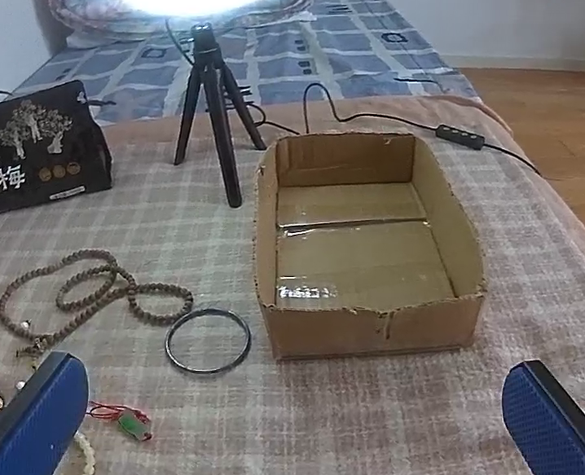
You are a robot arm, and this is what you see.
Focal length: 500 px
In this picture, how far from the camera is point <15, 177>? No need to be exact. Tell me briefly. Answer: Its depth is about 22 in.
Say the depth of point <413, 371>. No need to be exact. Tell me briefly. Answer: Around 14 in.
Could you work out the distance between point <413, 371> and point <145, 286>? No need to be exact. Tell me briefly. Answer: Best guess: 10 in.
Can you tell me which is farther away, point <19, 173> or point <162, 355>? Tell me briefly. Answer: point <19, 173>
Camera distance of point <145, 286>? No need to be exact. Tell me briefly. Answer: Roughly 18 in.
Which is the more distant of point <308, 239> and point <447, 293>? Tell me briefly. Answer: Point <308, 239> is further.
